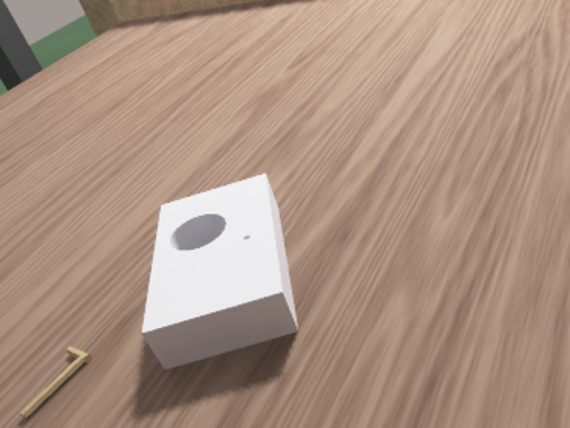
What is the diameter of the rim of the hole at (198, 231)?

49 mm

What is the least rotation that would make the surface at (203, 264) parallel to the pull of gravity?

90°

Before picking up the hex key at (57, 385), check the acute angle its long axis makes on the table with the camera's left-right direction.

54°

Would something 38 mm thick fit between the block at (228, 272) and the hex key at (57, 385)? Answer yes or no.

yes

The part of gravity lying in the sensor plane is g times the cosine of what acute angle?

32°

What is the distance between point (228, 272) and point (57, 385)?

154 mm

